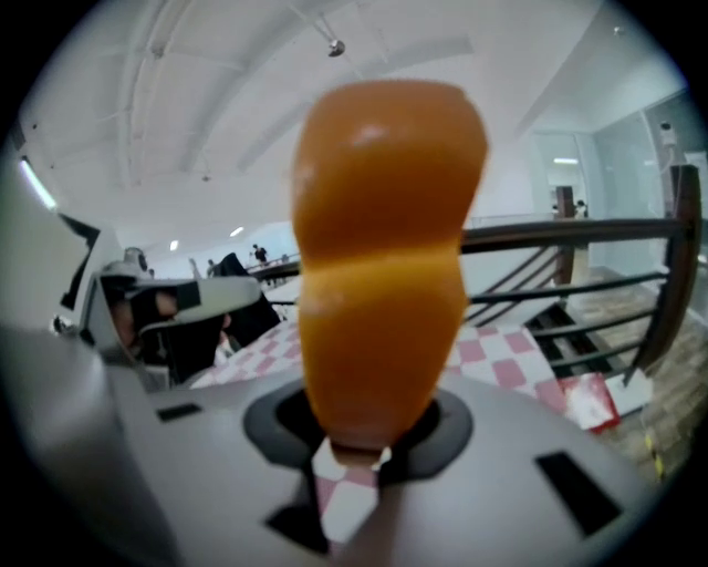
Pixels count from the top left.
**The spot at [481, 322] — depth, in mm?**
Maybe 1708 millimetres.

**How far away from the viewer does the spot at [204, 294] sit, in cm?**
Roughly 10.2 centimetres from the viewpoint.

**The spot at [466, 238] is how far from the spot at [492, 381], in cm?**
Estimated: 37.4 centimetres.

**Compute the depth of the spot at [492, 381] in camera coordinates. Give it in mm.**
Its depth is about 250 millimetres.

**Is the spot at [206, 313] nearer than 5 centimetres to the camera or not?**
no

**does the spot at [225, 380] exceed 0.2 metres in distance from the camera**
yes

